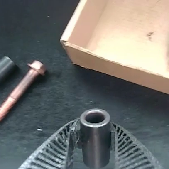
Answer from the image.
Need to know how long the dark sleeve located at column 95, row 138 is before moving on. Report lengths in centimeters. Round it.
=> 4 centimeters
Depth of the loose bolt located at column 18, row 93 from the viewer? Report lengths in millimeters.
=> 189 millimeters
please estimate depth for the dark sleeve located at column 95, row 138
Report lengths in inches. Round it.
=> 4 inches
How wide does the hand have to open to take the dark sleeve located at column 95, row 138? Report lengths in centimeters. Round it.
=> 2 centimeters
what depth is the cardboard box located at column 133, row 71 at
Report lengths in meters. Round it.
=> 0.16 meters
